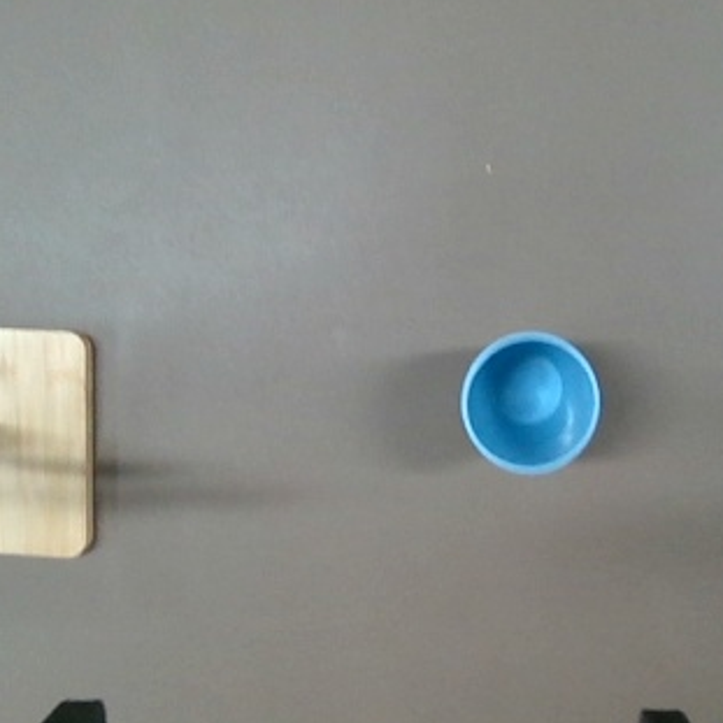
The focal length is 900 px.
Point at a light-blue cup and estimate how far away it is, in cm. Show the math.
Position in the image: (528, 398)
Edge pixels: (461, 402), (600, 402)
Size in pixels = 600 - 461 = 139 px
Real size ≈ 8.9 cm
Depth = focal length × real size / size in pixels = 900 × 8.9 / 139 = 57.6 cm
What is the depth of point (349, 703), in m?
0.651
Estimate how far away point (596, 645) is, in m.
0.635
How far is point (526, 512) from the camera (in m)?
0.628
